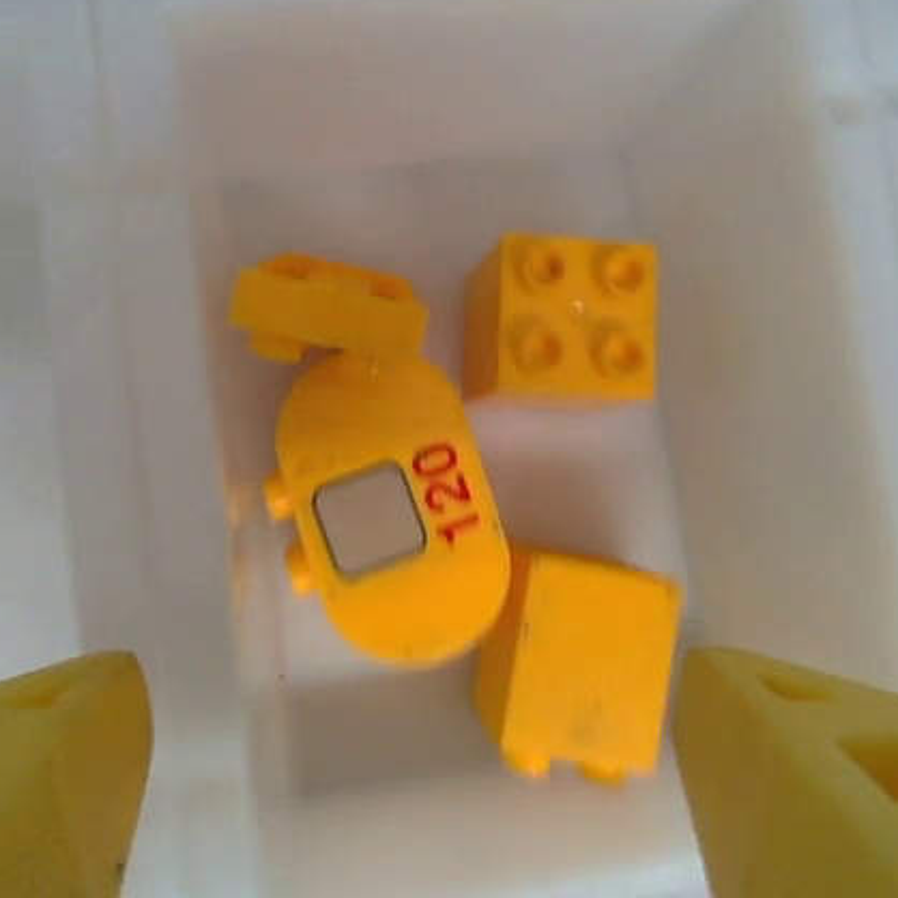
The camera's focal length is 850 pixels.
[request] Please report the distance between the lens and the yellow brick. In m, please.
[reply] About 0.166 m
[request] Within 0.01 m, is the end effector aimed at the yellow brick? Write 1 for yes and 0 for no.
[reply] 0
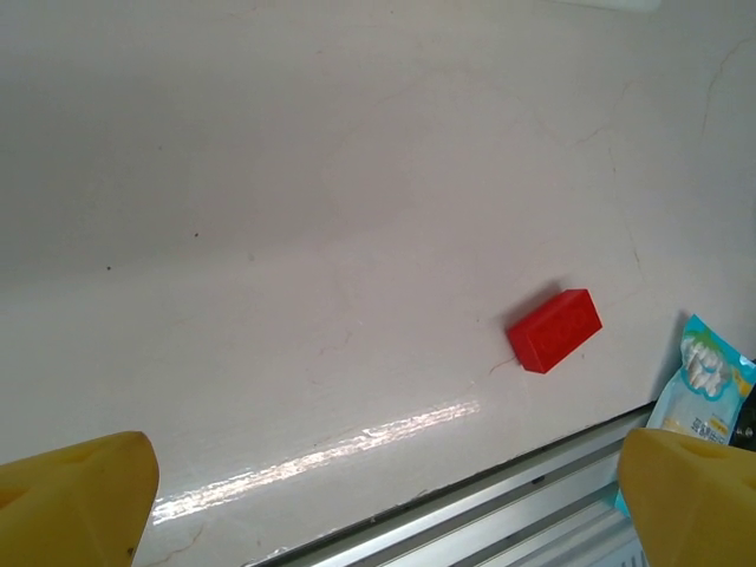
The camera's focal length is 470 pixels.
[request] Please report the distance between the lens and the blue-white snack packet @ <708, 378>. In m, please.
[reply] About 0.390 m
